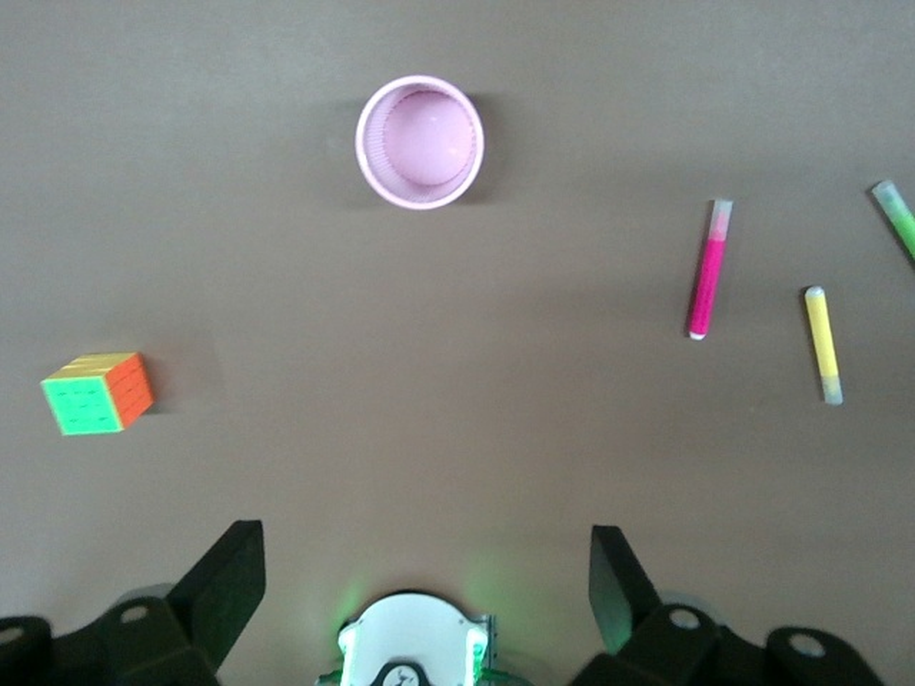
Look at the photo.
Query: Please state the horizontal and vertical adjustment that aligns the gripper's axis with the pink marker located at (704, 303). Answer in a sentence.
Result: It's 239 millimeters right and 73 millimeters up in the gripper's frame.
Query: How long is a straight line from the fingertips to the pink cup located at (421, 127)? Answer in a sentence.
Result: Measured at the fingertips, my distance to the pink cup located at (421, 127) is 392 millimeters.
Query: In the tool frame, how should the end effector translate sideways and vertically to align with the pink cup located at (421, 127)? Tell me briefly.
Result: The gripper should go 24 millimeters left and 221 millimeters up.
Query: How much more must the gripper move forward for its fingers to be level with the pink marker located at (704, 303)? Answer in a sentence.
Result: Along where the gripper points, the separation between its tips and the pink marker located at (704, 303) is 366 millimeters.
